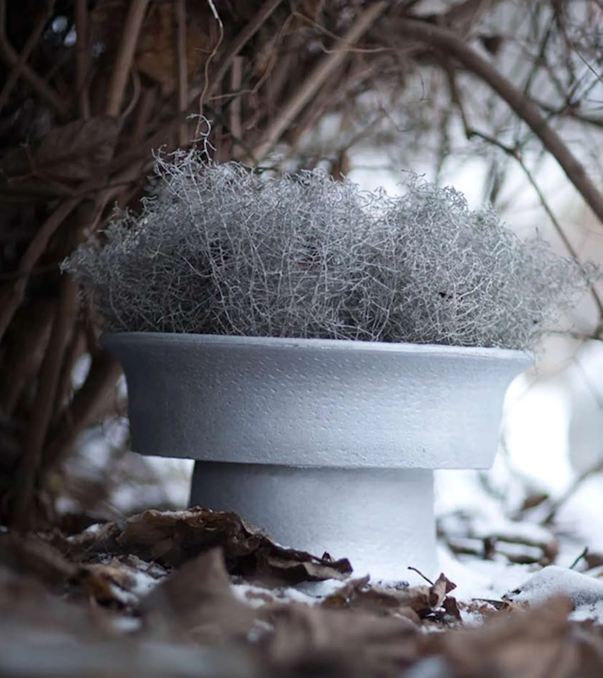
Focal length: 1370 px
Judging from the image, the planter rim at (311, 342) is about 26cm long.
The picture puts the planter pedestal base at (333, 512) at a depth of 87cm.
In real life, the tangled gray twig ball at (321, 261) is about 32cm long.
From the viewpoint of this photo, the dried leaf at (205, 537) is 79cm away.
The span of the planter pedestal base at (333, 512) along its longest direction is 16cm.
